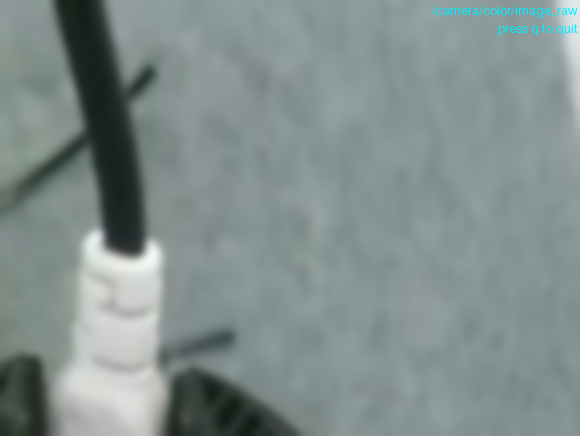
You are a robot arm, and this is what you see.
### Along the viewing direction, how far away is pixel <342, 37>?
~398mm

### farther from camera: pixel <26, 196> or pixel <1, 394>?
pixel <26, 196>

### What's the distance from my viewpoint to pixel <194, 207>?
~353mm

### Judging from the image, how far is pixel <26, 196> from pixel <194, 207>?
~64mm

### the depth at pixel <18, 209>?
~315mm

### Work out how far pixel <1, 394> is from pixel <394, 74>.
~317mm

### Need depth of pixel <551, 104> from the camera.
~470mm

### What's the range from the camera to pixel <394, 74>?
~413mm

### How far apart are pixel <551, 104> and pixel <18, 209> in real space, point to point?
~265mm

